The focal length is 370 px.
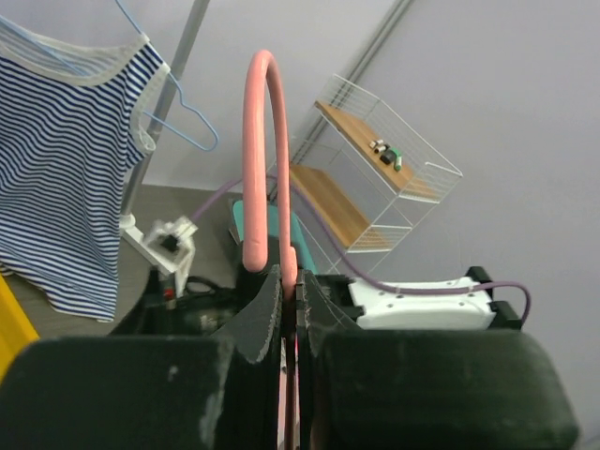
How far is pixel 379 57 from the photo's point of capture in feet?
3.388

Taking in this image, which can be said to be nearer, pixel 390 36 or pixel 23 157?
pixel 23 157

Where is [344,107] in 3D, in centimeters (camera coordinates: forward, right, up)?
(110.9, 13.2, 36.1)

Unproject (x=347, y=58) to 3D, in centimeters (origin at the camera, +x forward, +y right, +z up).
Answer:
(104.1, 13.2, 47.8)

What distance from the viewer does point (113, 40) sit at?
68.1 centimetres

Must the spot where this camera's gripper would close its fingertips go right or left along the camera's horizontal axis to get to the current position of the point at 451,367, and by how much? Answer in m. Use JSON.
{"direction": "right", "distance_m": 0.017}

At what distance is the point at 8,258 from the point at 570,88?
41.96 inches

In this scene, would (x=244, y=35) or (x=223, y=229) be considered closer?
(x=244, y=35)

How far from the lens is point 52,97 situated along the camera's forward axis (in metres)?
0.500

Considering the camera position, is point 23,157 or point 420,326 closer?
point 420,326

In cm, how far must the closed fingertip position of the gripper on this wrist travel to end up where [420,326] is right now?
33.6

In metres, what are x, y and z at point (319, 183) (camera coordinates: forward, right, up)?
(0.937, 0.047, 0.111)

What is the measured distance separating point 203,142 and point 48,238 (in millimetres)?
467

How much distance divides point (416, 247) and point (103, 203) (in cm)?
73.0

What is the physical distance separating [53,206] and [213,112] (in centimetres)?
45.7

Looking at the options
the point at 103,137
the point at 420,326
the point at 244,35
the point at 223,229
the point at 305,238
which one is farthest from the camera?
the point at 305,238

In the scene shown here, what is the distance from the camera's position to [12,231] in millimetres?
596

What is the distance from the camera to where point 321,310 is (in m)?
0.097

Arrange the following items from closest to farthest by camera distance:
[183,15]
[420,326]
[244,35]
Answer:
[420,326], [183,15], [244,35]

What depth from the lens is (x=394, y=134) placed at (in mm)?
1004

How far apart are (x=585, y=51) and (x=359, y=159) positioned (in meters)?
0.512

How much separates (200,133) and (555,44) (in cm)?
82.2

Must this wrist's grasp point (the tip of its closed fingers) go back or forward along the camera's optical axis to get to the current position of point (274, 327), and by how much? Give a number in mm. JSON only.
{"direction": "back", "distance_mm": 63}

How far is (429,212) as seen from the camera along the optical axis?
36.83 inches

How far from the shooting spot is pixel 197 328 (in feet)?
1.183

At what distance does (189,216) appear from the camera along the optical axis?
37.85 inches

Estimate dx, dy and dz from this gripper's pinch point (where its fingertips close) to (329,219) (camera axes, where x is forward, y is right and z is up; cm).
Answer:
(65.5, 6.6, 3.4)
